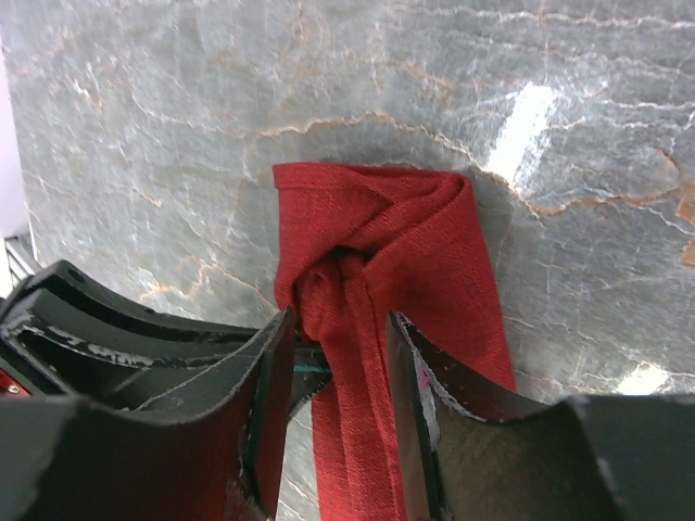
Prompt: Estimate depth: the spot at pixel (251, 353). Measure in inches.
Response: 4.1 in

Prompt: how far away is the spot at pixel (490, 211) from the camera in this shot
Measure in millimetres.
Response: 142 mm

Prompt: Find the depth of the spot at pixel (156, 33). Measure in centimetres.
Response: 22.1 cm

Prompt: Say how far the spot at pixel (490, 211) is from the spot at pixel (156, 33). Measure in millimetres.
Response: 197 mm

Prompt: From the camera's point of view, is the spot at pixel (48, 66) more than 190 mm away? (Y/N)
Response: Y

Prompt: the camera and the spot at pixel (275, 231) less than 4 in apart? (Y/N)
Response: N

